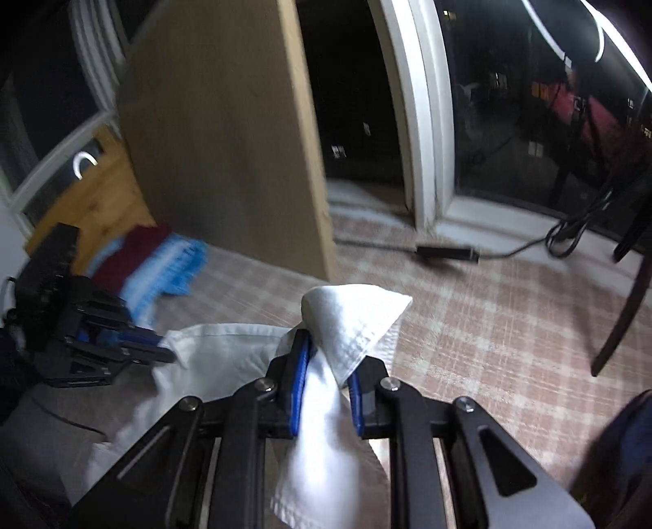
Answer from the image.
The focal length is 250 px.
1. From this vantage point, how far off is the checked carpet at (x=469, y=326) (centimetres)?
21.3 cm
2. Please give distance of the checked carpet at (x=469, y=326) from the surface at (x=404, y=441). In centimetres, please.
20.2 cm
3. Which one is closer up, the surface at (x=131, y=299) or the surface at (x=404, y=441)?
the surface at (x=404, y=441)
